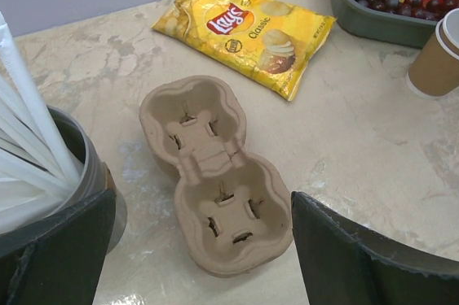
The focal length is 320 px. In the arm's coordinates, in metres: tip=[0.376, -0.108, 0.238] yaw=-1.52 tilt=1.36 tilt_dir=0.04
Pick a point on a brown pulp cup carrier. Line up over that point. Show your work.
Brown pulp cup carrier: at (231, 194)
Spot straight below the gripper: (201, 259)
Error right in the image ~ 0.031 m
Error up in the image ~ 0.073 m
Image right, in the arm's axes = (cos(yaw), sin(yaw)) = (cos(-1.52), sin(-1.52)) = (0.051, -0.999)
Image up, in the arm's axes = (-sin(yaw), cos(yaw)) = (0.999, 0.051)
Move = error right * image right + error up * image up = 0.031 * (0.051, -0.999) + 0.073 * (0.999, 0.051) = (0.075, -0.027) m
Target = tip + move = (0.376, -0.108) + (0.075, -0.027) = (0.451, -0.135) m
Distance to move = sqrt(0.075**2 + (-0.027)**2) = 0.080 m
Lined up to begin with (within 0.02 m)? 0.080 >= 0.02, so no
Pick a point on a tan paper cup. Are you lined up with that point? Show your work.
Tan paper cup: at (439, 70)
Spot straight below the gripper: (201, 259)
Error right in the image ~ 0.312 m
Error up in the image ~ 0.245 m
Image right, in the arm's axes = (cos(yaw), sin(yaw)) = (cos(-1.52), sin(-1.52)) = (0.051, -0.999)
Image up, in the arm's axes = (-sin(yaw), cos(yaw)) = (0.999, 0.051)
Move = error right * image right + error up * image up = 0.312 * (0.051, -0.999) + 0.245 * (0.999, 0.051) = (0.261, -0.299) m
Target = tip + move = (0.376, -0.108) + (0.261, -0.299) = (0.637, -0.407) m
Distance to move = sqrt(0.261**2 + (-0.299)**2) = 0.397 m
Lined up (within 0.02 m)? 0.397 >= 0.02, so no
